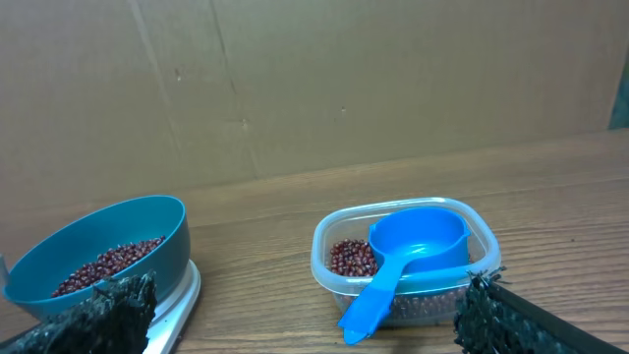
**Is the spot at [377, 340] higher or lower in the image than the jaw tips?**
lower

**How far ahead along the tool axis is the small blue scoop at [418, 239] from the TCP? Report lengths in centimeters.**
20.6 cm

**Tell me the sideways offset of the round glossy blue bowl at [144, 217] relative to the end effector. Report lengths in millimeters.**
213 mm left

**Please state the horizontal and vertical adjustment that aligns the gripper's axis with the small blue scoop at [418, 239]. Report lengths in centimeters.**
11.1 cm right, 12.9 cm down

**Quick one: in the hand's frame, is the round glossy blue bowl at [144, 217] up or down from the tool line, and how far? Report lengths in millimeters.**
144 mm down

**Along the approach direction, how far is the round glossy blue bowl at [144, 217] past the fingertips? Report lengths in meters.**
0.269 m

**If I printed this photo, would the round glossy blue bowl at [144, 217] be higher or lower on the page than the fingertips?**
higher

